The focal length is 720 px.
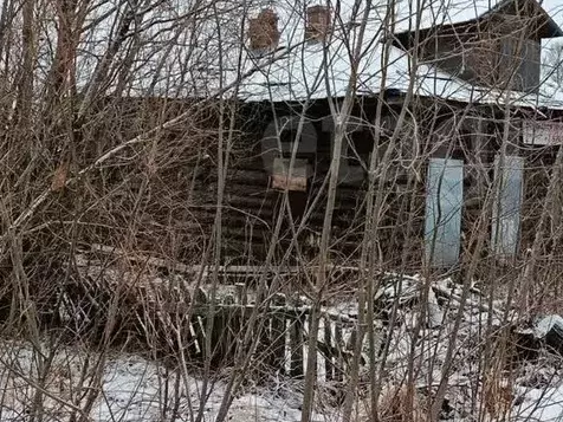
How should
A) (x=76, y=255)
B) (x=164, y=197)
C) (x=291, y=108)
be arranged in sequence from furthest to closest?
(x=164, y=197) > (x=76, y=255) > (x=291, y=108)

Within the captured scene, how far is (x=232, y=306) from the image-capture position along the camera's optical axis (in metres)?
3.59

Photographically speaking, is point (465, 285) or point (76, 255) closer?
point (465, 285)

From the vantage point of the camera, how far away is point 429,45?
275 centimetres

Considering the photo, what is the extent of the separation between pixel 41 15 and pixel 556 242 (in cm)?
289

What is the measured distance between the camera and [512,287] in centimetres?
273

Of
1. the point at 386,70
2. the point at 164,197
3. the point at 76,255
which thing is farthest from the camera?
the point at 164,197

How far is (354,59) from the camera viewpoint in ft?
8.27

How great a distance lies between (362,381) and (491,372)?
1.77 feet

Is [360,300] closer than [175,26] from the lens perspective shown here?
Yes

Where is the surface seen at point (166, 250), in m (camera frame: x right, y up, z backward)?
(-0.59, -0.20, -3.98)

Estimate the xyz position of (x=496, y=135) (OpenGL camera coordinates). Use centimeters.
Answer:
(93, 32, -301)

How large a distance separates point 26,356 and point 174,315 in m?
0.95

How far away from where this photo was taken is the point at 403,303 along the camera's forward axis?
344cm

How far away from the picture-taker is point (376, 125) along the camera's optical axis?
2543 millimetres

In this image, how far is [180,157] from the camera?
6421 millimetres

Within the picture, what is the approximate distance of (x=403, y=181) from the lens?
3190 millimetres

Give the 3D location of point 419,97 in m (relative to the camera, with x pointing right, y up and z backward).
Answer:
(0.57, 0.47, -2.92)

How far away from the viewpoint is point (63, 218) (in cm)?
392

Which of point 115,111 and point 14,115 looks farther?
point 115,111

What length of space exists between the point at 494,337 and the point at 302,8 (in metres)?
1.66

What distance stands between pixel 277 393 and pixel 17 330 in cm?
265

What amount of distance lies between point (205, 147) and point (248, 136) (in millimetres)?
3533
